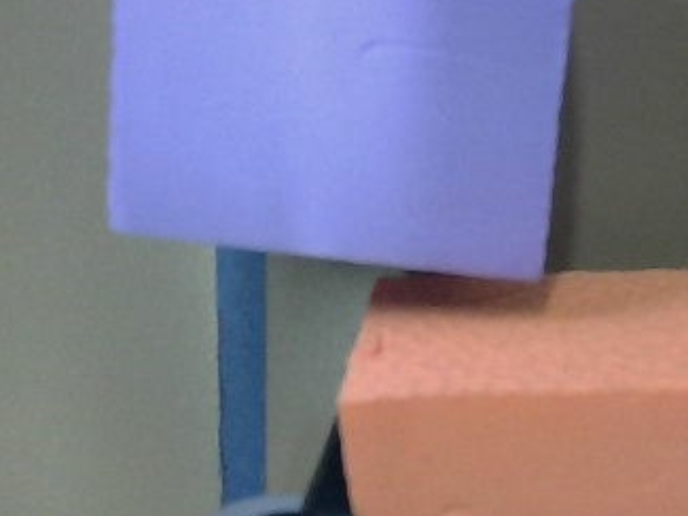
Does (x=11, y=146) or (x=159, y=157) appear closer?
(x=159, y=157)

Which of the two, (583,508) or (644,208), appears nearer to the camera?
(583,508)

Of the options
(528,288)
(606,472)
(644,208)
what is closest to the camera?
(606,472)

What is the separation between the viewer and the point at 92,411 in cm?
21.8

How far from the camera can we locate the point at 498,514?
11.9cm

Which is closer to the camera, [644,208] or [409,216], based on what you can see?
[409,216]

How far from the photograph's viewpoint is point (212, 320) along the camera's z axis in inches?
8.20

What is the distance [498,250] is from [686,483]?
0.04m

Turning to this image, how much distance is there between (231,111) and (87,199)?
0.279 feet

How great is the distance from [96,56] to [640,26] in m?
0.10

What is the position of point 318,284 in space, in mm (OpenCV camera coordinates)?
(-5, 5, 201)

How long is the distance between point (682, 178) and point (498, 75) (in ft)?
0.25

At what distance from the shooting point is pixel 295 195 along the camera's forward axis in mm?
132

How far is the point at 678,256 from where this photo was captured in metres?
0.19

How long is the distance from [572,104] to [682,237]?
34 millimetres

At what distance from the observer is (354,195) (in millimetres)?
130

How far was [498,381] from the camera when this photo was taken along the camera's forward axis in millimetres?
119

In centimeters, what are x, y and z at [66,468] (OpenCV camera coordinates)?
(-5.8, 4.4, 22.2)

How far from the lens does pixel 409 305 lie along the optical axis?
14.9 cm

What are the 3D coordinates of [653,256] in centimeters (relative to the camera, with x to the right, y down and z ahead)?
(6.1, 0.0, 18.9)

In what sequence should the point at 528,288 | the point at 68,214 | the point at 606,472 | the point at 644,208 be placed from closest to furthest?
the point at 606,472
the point at 528,288
the point at 644,208
the point at 68,214

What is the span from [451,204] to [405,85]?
16mm

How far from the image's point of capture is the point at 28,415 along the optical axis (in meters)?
0.22
